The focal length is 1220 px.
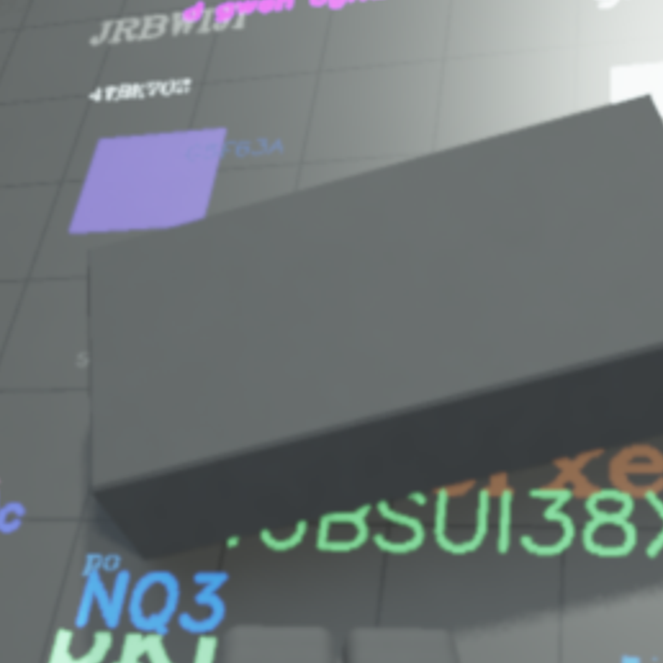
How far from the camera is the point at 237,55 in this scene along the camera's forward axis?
338 millimetres

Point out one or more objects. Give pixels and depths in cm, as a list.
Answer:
- box (412,330): 22.9 cm

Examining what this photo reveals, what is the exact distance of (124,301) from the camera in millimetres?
251

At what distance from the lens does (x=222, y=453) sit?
222mm

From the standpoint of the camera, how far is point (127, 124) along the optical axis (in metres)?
0.332

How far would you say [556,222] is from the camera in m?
0.236

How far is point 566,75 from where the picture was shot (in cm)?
30.2

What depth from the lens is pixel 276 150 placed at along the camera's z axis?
31.1 centimetres
